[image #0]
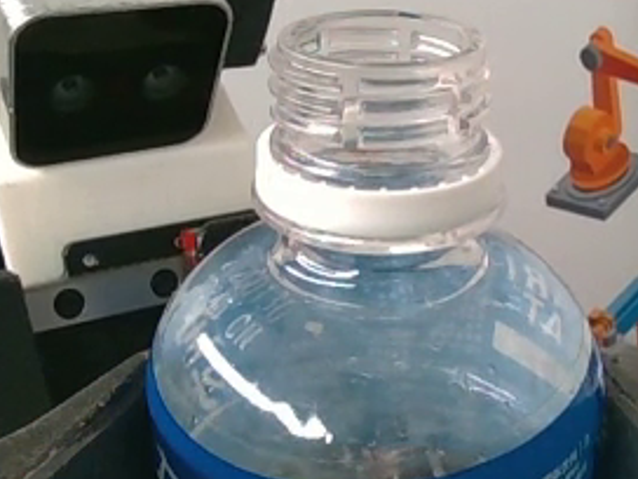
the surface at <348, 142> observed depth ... 109 millimetres
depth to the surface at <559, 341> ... 117 millimetres
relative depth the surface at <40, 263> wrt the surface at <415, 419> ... 90 millimetres
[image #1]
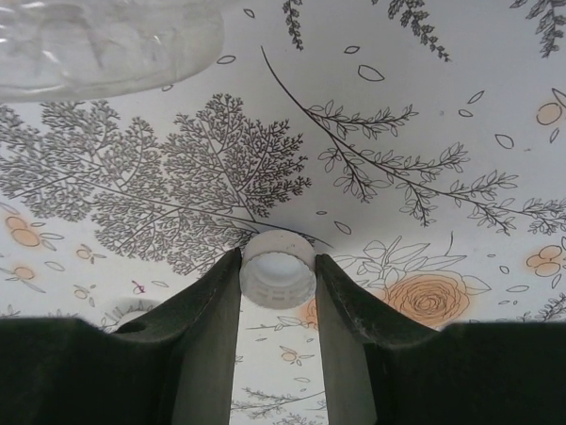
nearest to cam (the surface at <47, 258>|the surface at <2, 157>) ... The surface at <2, 157>
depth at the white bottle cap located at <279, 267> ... 146 millimetres
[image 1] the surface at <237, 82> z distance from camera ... 115 millimetres
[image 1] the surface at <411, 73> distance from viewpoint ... 111 millimetres
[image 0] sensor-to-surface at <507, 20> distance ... 795 millimetres
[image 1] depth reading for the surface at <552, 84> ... 111 millimetres
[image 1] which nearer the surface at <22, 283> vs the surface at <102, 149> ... The surface at <102, 149>
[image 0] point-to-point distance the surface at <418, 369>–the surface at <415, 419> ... 6 millimetres
